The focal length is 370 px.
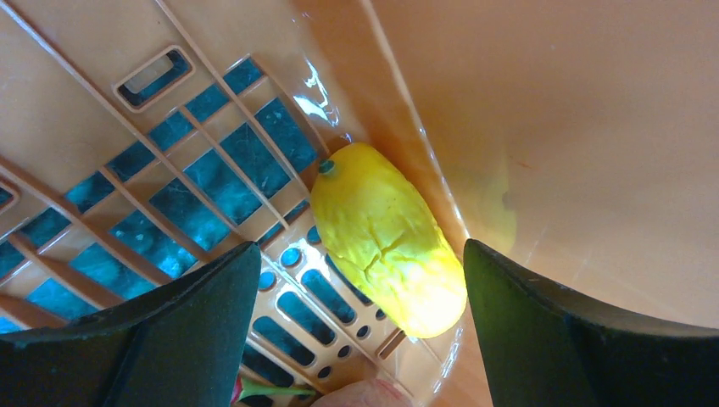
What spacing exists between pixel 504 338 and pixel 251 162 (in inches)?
4.28

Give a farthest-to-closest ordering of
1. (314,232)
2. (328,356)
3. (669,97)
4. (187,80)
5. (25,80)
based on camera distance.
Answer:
1. (328,356)
2. (314,232)
3. (187,80)
4. (25,80)
5. (669,97)

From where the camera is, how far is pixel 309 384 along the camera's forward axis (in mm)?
203

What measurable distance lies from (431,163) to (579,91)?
0.225 feet

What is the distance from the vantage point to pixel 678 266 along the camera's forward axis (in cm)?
9.8

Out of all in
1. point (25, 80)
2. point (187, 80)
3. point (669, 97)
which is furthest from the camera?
point (187, 80)

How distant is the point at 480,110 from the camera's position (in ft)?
0.357

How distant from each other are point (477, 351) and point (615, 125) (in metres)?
0.221

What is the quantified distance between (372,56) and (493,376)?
111mm

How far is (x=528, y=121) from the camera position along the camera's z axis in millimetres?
99

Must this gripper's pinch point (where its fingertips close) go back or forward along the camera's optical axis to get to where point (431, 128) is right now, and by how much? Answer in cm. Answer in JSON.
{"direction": "back", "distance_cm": 1.8}

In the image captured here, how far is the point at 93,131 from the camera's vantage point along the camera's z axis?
112 mm

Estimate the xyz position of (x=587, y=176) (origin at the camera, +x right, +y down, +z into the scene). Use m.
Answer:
(0.060, -0.008, 0.098)

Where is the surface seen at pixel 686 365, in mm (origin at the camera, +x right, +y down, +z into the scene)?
(42, 21, 48)

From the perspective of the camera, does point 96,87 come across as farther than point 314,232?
No

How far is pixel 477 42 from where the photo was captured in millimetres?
92

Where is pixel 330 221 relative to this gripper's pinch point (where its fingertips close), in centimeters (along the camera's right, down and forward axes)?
(-1.1, -1.2, -1.1)

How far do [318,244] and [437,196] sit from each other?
6.1 cm

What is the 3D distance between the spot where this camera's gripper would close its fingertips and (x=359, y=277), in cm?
1.2

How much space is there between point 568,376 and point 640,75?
6.1 cm

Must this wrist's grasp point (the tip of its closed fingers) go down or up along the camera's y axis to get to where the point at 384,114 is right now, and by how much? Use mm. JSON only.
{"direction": "up", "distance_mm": 54}

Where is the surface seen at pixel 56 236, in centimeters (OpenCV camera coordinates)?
(-9.8, 1.0, 11.5)

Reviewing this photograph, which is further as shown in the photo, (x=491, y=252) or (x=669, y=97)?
(x=491, y=252)

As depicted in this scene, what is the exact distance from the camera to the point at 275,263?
6.58 inches

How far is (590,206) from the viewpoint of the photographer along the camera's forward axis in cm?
10.5

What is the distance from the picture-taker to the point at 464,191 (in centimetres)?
14.6
